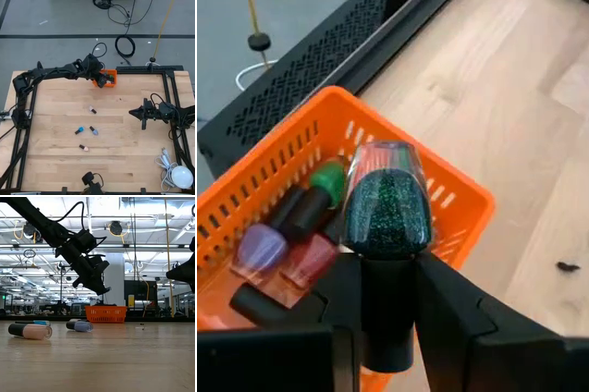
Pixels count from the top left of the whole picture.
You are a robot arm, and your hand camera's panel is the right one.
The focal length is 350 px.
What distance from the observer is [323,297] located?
2.81 inches

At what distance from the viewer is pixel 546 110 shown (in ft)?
0.974

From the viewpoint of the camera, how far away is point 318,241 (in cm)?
18.4

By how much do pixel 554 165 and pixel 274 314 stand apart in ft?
0.729

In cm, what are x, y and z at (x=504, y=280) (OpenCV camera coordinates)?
(6.8, 5.2, 22.6)

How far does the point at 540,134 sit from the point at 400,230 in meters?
0.236

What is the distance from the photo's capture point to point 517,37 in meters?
0.330

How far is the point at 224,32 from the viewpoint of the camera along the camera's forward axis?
1.165m

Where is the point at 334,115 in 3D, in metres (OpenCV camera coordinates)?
(-0.032, -0.045, 0.192)

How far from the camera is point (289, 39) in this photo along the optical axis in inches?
47.81

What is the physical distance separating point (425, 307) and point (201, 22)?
4.656ft

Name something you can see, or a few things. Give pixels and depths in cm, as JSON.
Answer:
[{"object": "reddish bottle", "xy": [312, 259], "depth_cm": 18.1}, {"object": "orange bin", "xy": [211, 222], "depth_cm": 15.5}]

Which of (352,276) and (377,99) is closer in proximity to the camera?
(352,276)

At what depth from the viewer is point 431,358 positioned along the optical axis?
0.271 feet

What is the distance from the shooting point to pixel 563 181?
0.270 meters

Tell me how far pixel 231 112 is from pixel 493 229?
43.2 centimetres

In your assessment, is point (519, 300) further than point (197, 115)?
No

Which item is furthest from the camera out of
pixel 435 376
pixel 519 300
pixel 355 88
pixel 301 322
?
pixel 355 88
